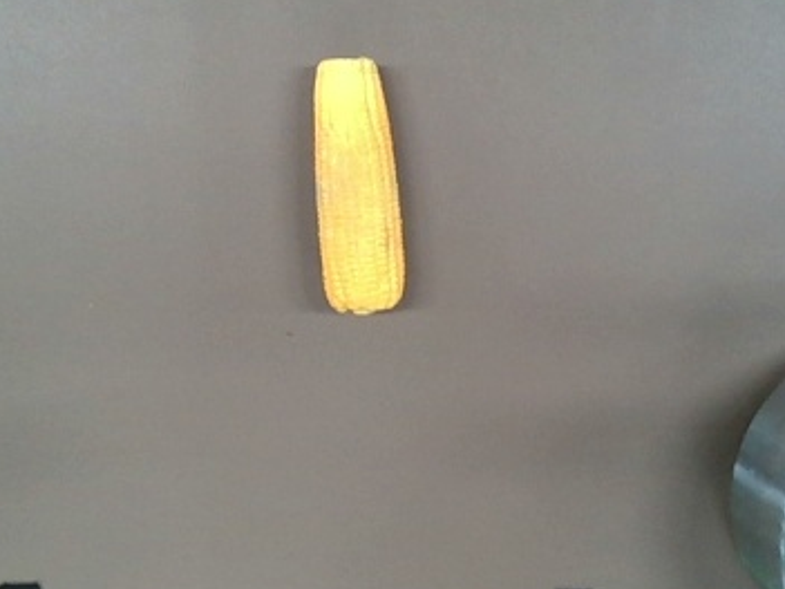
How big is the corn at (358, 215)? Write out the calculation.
Actual size ≈ 15.1 cm
Opposite edges: (346, 60), (367, 312)
Size in the image = sqrt((367 - 346)^2 + (312 - 60)^2) = 253 px
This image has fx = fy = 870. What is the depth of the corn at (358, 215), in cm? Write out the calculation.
Distance from the camera = focal length * actual size / size in the image = 870 * 15.1 / 253 = 51.9 cm
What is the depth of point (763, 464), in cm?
55.6
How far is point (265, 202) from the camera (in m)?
0.558
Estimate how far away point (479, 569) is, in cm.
61.1
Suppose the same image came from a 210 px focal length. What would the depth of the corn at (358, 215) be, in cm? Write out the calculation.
Distance from the camera = focal length * actual size / size in the image = 210 * 15.1 / 253 = 12.5 cm
